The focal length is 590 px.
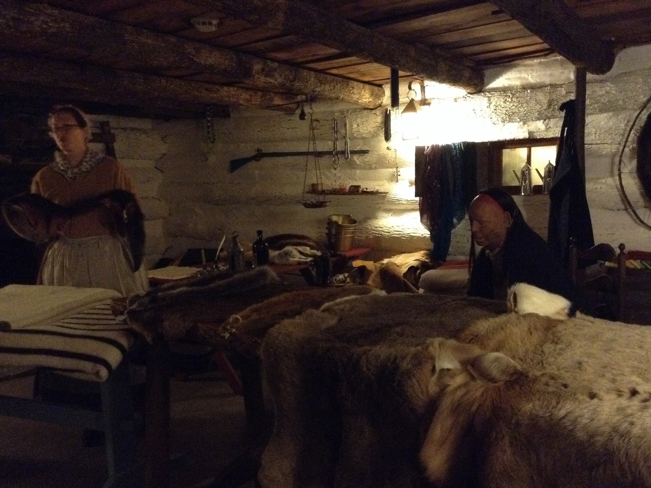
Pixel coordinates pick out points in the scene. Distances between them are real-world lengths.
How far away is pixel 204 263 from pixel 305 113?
92.7 inches

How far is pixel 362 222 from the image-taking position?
20.8 ft

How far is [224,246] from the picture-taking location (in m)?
7.05

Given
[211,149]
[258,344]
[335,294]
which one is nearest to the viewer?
[258,344]

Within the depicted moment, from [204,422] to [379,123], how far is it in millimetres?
3552

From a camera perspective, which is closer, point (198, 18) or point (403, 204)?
point (198, 18)

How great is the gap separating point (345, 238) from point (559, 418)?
4.74 meters

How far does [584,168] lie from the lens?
188 inches

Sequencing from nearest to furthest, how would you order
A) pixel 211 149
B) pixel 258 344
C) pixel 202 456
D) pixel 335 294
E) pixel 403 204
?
pixel 258 344 → pixel 335 294 → pixel 202 456 → pixel 403 204 → pixel 211 149

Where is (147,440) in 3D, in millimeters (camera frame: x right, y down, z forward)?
(-801, 888, 2646)

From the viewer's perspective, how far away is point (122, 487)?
2681 millimetres

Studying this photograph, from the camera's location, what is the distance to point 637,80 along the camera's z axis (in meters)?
4.62

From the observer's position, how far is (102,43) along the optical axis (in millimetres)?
3534

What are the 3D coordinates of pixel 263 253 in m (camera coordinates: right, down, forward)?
(-0.52, 0.08, 4.89)

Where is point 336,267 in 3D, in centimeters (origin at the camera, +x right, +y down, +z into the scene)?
(11, 23, 588)

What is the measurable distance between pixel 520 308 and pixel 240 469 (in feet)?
5.47

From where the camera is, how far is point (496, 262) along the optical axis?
127 inches

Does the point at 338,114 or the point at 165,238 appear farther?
the point at 165,238

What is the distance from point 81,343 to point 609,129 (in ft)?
14.2

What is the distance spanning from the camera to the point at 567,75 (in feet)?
16.2

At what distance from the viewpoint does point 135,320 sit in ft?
8.01

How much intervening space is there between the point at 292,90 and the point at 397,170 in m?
1.40

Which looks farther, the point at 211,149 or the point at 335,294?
the point at 211,149
